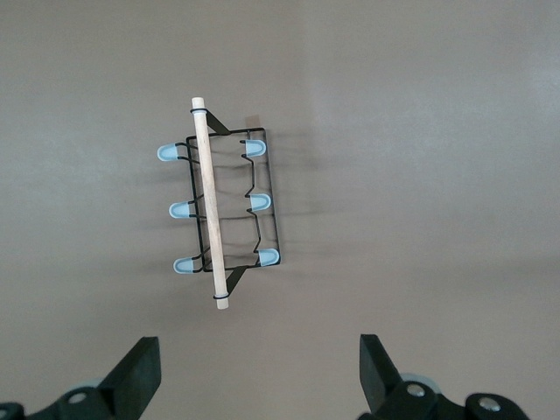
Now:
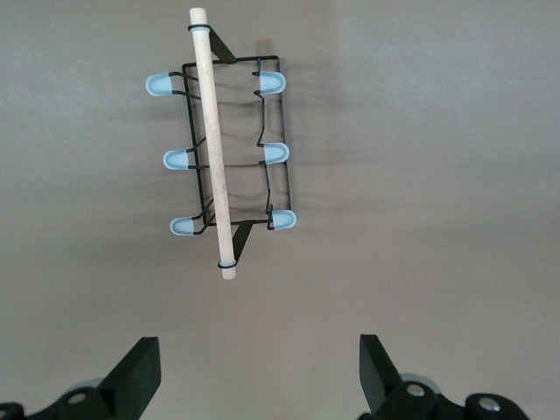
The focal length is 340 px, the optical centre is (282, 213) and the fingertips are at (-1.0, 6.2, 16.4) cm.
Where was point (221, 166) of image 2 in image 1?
[215, 213]
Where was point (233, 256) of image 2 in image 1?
[226, 289]
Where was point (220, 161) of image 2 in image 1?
[214, 209]
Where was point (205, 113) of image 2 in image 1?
[202, 172]
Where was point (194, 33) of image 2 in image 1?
[195, 114]
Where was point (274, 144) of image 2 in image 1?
[259, 195]
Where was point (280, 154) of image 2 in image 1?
[263, 202]
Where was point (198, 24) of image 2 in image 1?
[198, 108]
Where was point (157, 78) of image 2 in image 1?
[166, 148]
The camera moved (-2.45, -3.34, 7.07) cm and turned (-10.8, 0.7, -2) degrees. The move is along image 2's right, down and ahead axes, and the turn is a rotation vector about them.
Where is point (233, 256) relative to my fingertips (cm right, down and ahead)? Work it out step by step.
Match in image 1: (226, 289)
Lens distortion: small
Without the rotation = (226, 289) rotated by (10.8, -0.7, 2) degrees = (222, 222)
Shift in y = 222 - 256 = -34 px
Pixels from centre = 222 - 213 = 9 px
Depth = (focal length * move down - pixels from centre * move ahead) / shift = (340 * (-3.34) - 9 * 7.07) / (-34) = (-1135.6 - 63.63) / (-34) = -1199.23 / (-34) = 35.3 cm
Right of the camera = (x - centre x) * depth / focal length = (233 - 282) * 35.3 / 340 = -5.1 cm
Down from the camera = (y - centre y) * depth / focal length = (256 - 213) * 35.3 / 340 = 4.5 cm
From the fingertips = (right, down, depth) - fingertips = (-5.1, 4.5, 35.3) - (-1.0, 6.2, 16.4) = (-4.1, -1.7, 18.9) cm
Between the fingers? no
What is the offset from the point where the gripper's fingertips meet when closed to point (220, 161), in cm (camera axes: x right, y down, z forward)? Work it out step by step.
Match in image 1: (214, 209)
Lens distortion: small
Without the rotation = (214, 209) rotated by (10.8, -0.7, 2) degrees = (210, 141)
Shift in y = 141 - 161 = -20 px
Pixels from centre = 141 - 213 = -72 px
Depth = (focal length * move down - pixels from centre * move ahead) / shift = (340 * (-3.34) - (-72) * 7.07) / (-20) = (-1135.6 - (-509.04)) / (-20) = -626.56 / (-20) = 31.3 cm
Right of the camera = (x - centre x) * depth / focal length = (220 - 282) * 31.3 / 340 = -5.7 cm
Down from the camera = (y - centre y) * depth / focal length = (161 - 213) * 31.3 / 340 = -4.8 cm
From the fingertips = (right, down, depth) - fingertips = (-5.7, -4.8, 31.3) - (-1.0, 6.2, 16.4) = (-4.7, -11.0, 14.9) cm
Between the fingers? no
